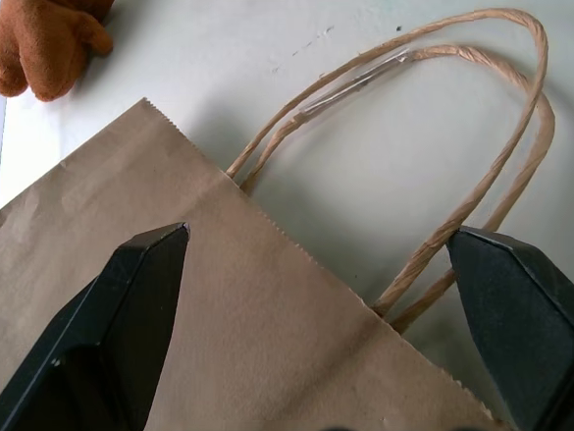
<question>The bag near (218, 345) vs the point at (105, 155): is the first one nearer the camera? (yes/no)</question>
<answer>yes</answer>
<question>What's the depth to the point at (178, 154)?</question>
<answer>It's roughly 16.0 centimeters from the lens.</answer>
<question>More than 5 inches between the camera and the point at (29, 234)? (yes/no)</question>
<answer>yes</answer>
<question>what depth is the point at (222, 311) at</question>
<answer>12.0 centimeters from the camera.</answer>
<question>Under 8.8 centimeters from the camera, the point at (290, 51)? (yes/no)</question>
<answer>no</answer>
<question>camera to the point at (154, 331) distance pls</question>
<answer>Looks like 7.8 centimeters.</answer>
